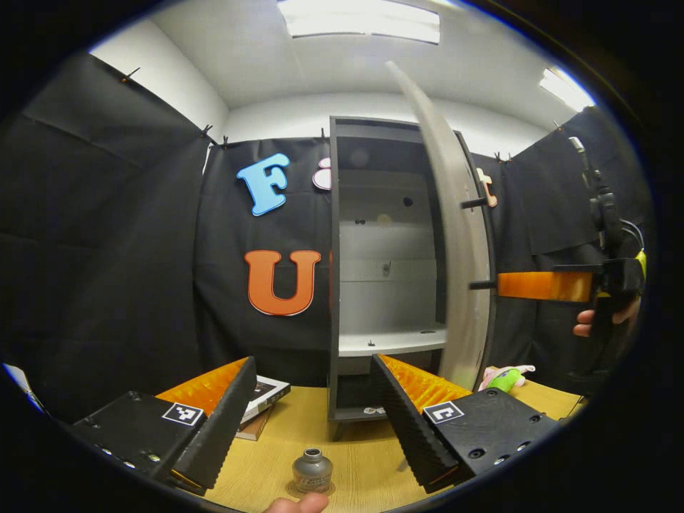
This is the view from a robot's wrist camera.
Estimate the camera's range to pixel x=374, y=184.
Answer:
Approximately 76.6cm.
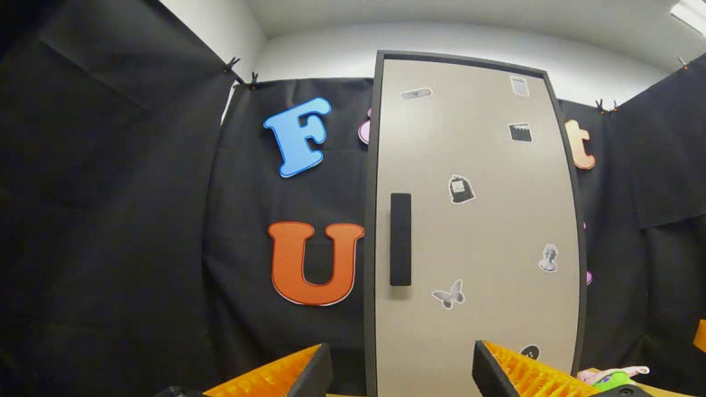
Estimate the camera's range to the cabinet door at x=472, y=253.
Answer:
Approximately 39.7cm.
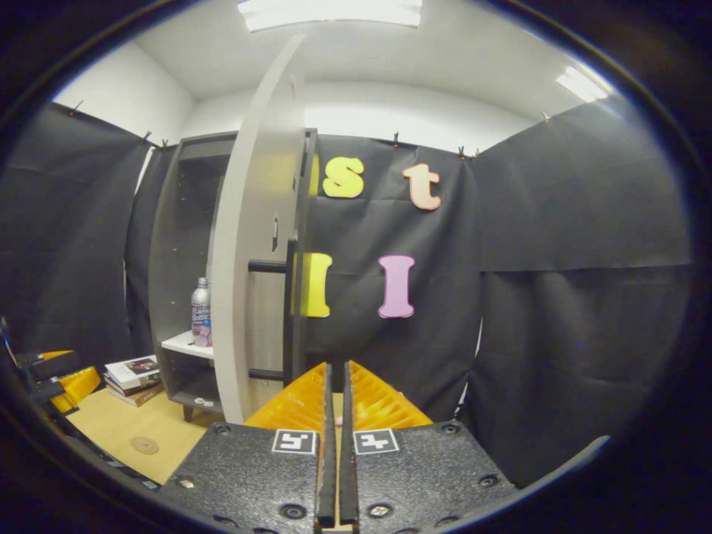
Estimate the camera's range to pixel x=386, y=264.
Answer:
Approximately 117.0cm.
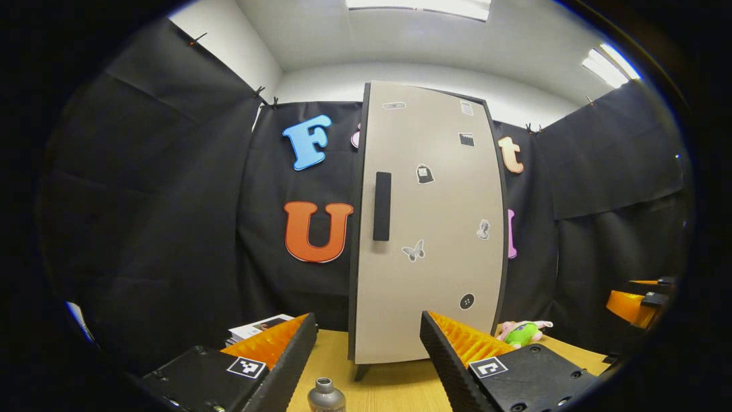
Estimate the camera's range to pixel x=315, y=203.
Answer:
Approximately 93.6cm.
